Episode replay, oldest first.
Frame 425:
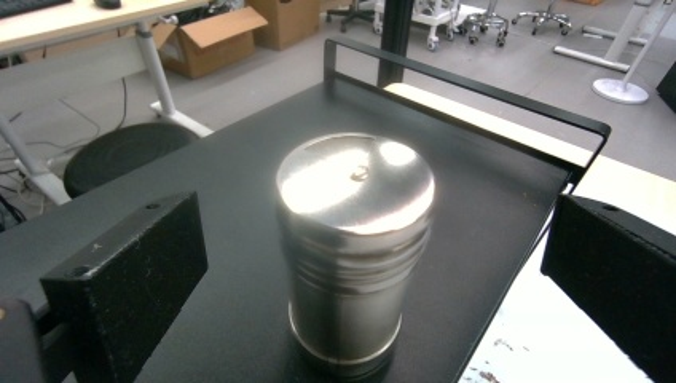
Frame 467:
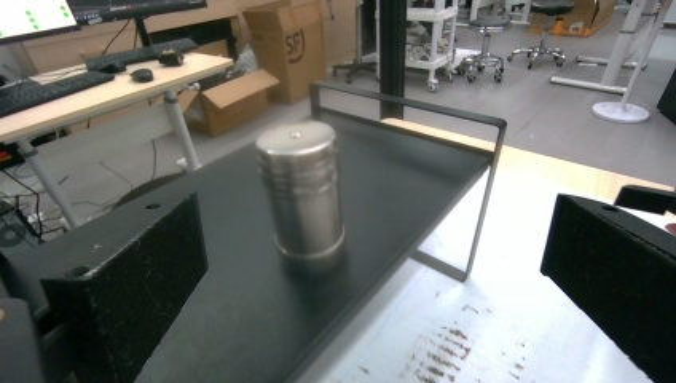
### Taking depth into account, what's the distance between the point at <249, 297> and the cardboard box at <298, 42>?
2.6m

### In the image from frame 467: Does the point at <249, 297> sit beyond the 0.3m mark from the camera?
no

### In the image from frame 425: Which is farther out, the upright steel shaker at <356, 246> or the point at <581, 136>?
the point at <581, 136>

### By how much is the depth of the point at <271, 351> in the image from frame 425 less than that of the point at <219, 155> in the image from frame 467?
1.9m

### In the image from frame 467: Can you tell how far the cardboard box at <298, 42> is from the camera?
2.6m

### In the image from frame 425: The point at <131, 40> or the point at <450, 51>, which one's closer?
the point at <131, 40>

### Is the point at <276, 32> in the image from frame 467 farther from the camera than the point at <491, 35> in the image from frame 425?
no

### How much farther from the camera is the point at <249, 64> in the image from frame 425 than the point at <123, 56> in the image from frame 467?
0.8m

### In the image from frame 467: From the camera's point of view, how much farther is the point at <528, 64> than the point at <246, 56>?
0.6m

